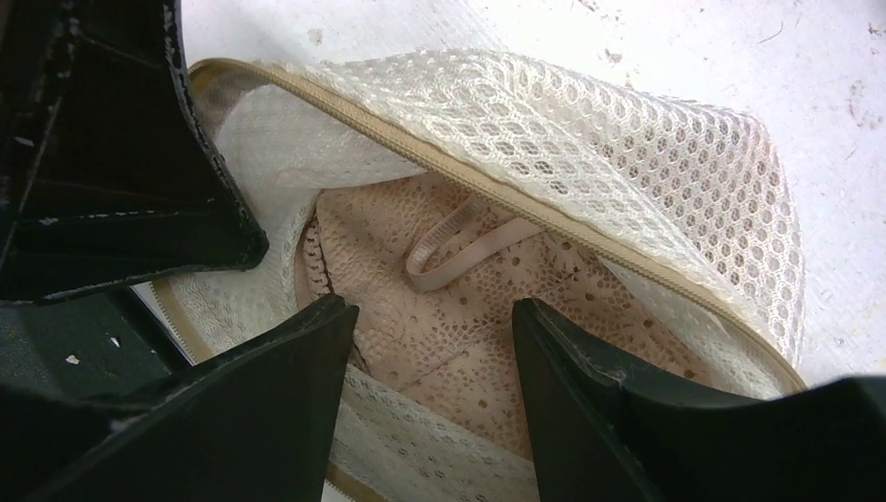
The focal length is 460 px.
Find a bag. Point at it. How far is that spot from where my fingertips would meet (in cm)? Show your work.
Where the fingertips would meet: at (430, 306), depth ≈ 14.9 cm
Bag: at (466, 180), depth ≈ 9.3 cm
Ahead = object depth - fingertip depth = 9.3 - 14.9 = -5.6 cm
Right of the fingertips ≈ 0.8 cm
Down from the fingertips ≈ -3.3 cm
Distance = sqrt(ahead^2 + right^2 + down^2) = sqrt((-5.6)^2 + 0.8^2 + (-3.3)^2) = 6.5 cm
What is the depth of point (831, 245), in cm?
20.7
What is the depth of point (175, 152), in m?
0.11
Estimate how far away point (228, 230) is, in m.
0.14
